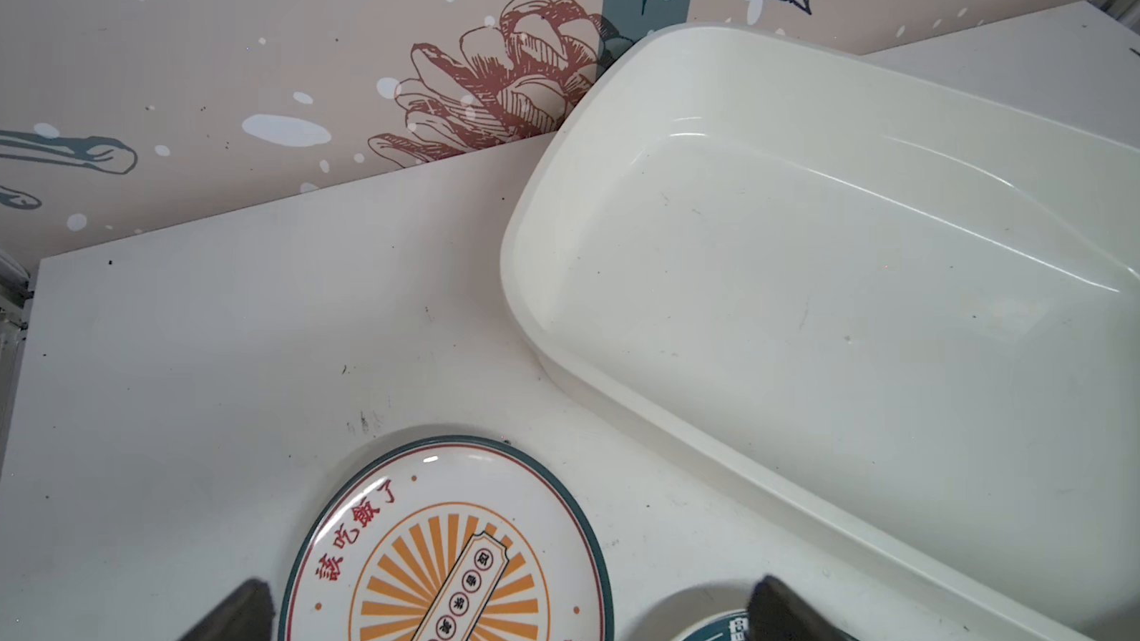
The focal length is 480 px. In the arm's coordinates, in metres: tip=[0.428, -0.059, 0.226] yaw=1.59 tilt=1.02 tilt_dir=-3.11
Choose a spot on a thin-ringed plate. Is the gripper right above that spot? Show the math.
Thin-ringed plate: at (446, 627)
Going straight down, the gripper lands at: (510, 632)
Error right in the picture ≈ -0.036 m
Error up in the picture ≈ 0.003 m
Picture right, in the arm's axes = (cos(yaw), sin(yaw)) = (cos(1.59), sin(1.59)) = (-0.019, 1.000)
Picture up, in the arm's axes = (-sin(yaw), cos(yaw)) = (-1.000, -0.019)
Move = error right × picture right + error up × picture up = -0.036 × (-0.019, 1.000) + 0.003 × (-1.000, -0.019) = (-0.002, -0.036) m
Goal = tip + move = (0.428, -0.059) + (-0.002, -0.036) = (0.426, -0.095) m
Length of the move = √((-0.002)² + (-0.036)²) = 0.036 m
Lined up (within 0.02 m)? 0.036 ≥ 0.02, so no
